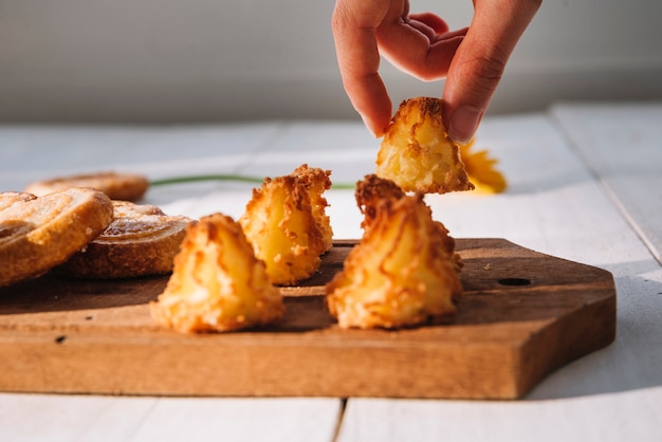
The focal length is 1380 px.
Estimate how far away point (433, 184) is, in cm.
53.5
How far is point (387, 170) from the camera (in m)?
0.540
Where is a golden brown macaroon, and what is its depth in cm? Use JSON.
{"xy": [397, 268], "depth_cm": 45.8}
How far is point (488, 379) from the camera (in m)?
0.445
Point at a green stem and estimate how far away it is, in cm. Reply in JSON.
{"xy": [230, 178], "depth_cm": 72.4}
